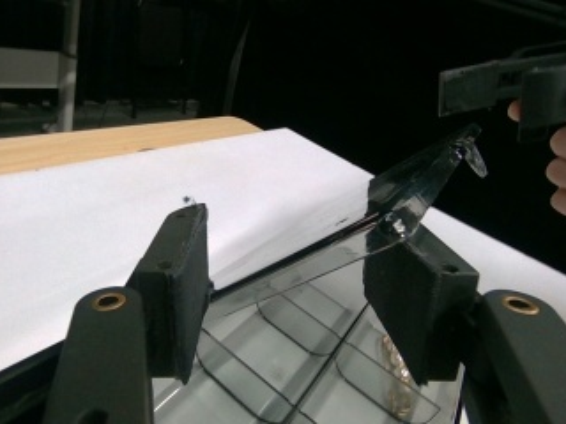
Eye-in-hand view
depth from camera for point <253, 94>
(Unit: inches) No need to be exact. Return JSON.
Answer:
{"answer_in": 56}
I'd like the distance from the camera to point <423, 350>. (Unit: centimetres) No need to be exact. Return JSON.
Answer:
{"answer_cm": 8}
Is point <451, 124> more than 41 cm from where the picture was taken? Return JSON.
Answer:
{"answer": true}
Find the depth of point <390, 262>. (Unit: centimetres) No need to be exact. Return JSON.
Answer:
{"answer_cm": 9}
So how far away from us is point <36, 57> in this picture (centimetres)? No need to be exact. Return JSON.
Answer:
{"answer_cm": 147}
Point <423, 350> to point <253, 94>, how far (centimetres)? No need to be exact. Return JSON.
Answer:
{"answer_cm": 142}
